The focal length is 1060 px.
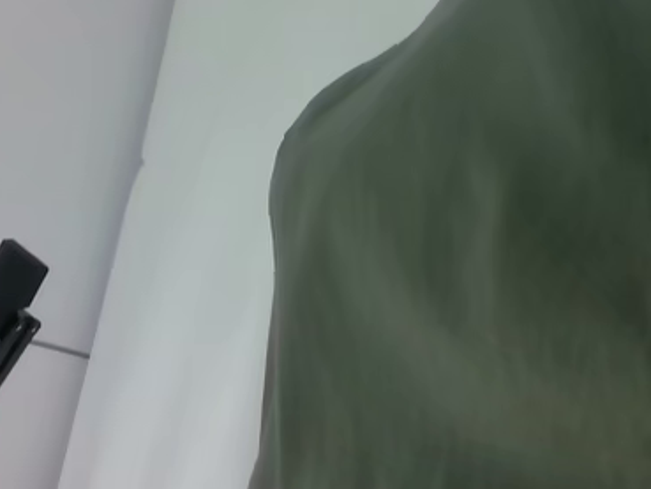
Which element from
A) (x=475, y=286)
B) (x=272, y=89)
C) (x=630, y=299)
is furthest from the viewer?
(x=272, y=89)

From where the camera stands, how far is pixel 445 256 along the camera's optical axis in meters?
0.229

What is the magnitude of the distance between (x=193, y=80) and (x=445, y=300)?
0.578m

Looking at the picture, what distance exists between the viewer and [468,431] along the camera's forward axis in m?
0.216

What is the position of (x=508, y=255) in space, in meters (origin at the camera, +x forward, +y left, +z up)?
(0.210, -0.036, -0.002)

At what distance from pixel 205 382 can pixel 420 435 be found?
32.2 cm

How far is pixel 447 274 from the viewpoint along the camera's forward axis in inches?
8.92

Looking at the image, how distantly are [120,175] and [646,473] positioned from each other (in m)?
0.776

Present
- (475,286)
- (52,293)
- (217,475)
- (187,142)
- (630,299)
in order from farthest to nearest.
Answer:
(52,293) → (187,142) → (217,475) → (475,286) → (630,299)

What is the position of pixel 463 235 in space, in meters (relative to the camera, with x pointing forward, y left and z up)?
(0.225, -0.029, 0.002)

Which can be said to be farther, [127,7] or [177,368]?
[127,7]

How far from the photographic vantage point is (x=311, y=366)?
277 millimetres

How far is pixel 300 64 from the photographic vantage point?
1.810ft

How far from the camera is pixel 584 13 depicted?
0.216m

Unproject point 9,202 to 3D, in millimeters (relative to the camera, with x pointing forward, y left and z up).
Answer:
(862, 256, 34)

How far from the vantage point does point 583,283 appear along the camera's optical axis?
193 mm

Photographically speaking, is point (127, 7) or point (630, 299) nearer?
point (630, 299)

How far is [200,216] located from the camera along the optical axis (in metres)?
0.648

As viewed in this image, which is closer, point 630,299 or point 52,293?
point 630,299

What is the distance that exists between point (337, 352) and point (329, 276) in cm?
2.0

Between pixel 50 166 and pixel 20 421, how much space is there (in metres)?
0.209

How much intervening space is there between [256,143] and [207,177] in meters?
0.084

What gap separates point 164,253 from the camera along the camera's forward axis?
70.0cm
